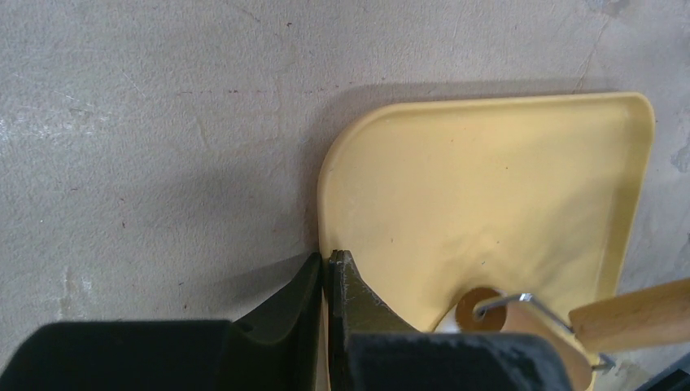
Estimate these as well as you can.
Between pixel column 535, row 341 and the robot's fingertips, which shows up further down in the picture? Pixel column 535, row 341
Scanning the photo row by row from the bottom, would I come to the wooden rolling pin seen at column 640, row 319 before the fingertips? Yes
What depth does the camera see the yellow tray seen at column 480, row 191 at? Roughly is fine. Approx. 7 inches
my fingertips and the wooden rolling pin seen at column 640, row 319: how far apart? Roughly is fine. Approx. 6 inches
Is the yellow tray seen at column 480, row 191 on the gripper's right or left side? Right
